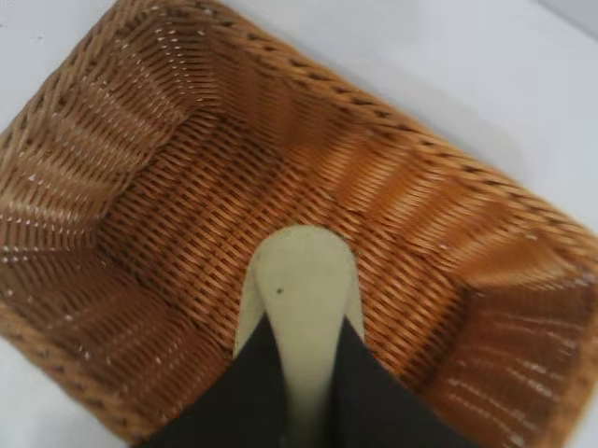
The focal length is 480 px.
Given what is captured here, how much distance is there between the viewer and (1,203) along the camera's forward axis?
0.693ft

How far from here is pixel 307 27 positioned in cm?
31.3

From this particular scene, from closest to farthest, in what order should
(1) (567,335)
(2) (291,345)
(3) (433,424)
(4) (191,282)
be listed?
(3) (433,424) → (2) (291,345) → (1) (567,335) → (4) (191,282)

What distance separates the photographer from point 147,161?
28.1 cm

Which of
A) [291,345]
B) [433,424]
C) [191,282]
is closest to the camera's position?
[433,424]

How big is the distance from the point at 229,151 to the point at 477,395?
0.186 m

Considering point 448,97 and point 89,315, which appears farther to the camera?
point 448,97

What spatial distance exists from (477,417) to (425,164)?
11.9cm

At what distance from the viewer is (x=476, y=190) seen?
217 millimetres

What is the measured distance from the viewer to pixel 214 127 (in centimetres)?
28.7

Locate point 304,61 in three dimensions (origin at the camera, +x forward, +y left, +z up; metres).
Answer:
(0.219, -0.001, 0.069)

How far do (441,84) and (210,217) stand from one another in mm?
166

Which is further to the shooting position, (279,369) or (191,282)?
(191,282)

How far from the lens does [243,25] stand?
22.5cm

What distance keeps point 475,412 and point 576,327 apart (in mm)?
61

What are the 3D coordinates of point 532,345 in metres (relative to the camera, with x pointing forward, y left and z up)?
(0.224, -0.106, -0.061)

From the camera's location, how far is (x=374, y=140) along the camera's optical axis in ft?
0.745

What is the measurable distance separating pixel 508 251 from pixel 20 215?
0.232 m

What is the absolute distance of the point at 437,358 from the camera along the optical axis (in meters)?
0.266

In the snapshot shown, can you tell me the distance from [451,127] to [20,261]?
24.7 cm

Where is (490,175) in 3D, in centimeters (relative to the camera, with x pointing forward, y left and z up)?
(21.3, -8.3, 1.7)

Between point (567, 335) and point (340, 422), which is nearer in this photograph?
point (340, 422)

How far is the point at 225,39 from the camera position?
228mm
